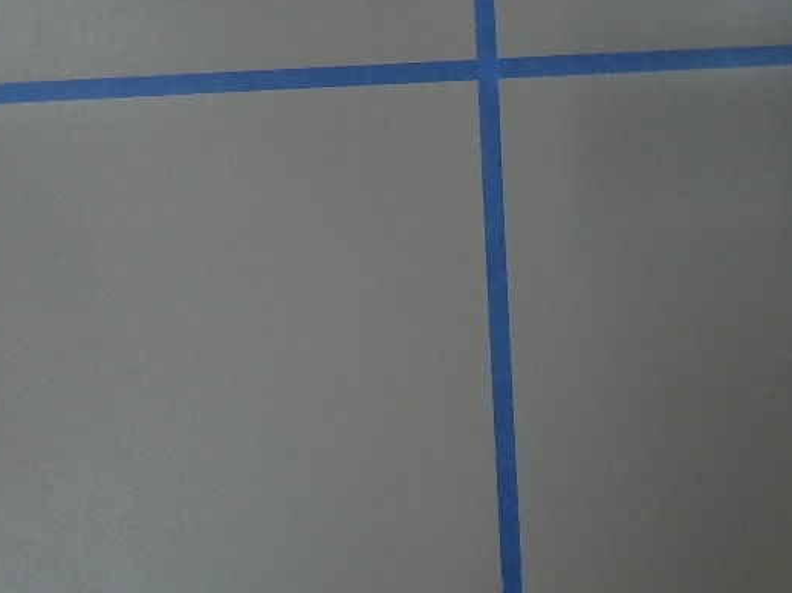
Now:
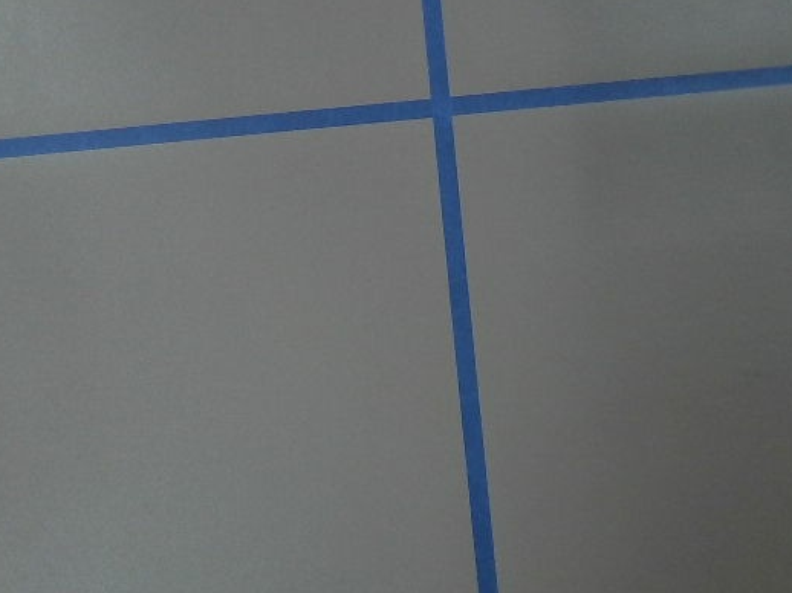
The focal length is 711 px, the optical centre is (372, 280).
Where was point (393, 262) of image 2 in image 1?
[429, 231]
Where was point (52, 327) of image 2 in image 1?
[66, 285]
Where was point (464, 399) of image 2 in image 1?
[496, 378]
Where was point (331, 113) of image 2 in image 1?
[369, 71]
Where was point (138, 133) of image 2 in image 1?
[163, 83]
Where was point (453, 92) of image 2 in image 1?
[501, 54]
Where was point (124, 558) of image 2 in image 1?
[134, 529]
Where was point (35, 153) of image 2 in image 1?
[53, 99]
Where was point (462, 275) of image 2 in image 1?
[500, 249]
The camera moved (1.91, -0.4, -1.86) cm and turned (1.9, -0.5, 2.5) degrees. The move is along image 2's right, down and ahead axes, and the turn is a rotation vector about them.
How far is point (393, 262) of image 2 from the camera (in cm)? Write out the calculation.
Same point in image 1: (429, 231)
Lens distortion: small
Without the rotation = (429, 231) rotated by (-1.9, 0.5, -2.5) degrees = (433, 252)
Disparity in x = 433 - 393 = 40 px
Pixels from centre = 433 - 372 = 61 px
Depth = (focal length * move right - pixels from centre * move ahead) / disparity = (711 * 1.91 - 61 * (-1.86)) / 40 = (1358.01 - (-113.46)) / 40 = 1471.47 / 40 = 36.8 cm
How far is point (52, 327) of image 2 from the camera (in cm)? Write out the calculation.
Same point in image 1: (66, 285)
Lens distortion: small
Without the rotation = (66, 285) rotated by (-1.9, 0.5, -2.5) degrees = (74, 322)
Disparity in x = 74 - 52 = 22 px
Pixels from centre = 74 - 372 = -298 px
Depth = (focal length * move right - pixels from centre * move ahead) / disparity = (711 * 1.91 - (-298) * (-1.86)) / 22 = (1358.01 - 554.28) / 22 = 803.73 / 22 = 36.5 cm
